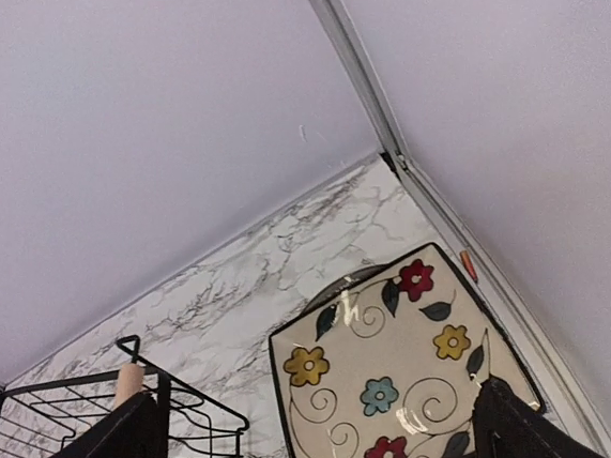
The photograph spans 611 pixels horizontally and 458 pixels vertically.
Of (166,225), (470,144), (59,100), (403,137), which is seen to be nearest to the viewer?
(470,144)

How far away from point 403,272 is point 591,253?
19.9cm

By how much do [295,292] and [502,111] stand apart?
32.8cm

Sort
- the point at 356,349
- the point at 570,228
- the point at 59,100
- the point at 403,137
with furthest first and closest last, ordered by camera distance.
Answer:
the point at 403,137
the point at 59,100
the point at 356,349
the point at 570,228

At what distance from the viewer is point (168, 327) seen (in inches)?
21.21

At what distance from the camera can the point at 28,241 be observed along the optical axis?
51.7 centimetres

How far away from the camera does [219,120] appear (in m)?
0.49

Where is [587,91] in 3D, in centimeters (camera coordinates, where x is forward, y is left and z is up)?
(12.5, -12.8, 6.3)

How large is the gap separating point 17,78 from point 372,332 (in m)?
0.54

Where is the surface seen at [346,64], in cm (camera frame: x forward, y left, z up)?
(46.9, -5.5, 22.4)

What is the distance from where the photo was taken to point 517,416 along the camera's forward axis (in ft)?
0.23

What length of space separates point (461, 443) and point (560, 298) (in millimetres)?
150

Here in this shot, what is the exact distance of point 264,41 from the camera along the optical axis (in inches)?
16.98

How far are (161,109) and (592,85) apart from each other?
0.47 metres

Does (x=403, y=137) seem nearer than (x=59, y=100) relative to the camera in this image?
No

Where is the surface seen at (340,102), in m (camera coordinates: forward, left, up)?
(0.512, -0.051, 0.184)

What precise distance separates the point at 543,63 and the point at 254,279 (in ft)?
1.45

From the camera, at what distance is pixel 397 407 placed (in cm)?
28.2

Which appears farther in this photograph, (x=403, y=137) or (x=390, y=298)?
(x=403, y=137)

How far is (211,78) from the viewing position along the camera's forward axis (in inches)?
17.58

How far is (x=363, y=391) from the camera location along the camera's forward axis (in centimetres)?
30.8

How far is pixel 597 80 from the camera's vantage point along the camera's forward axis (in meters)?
0.12
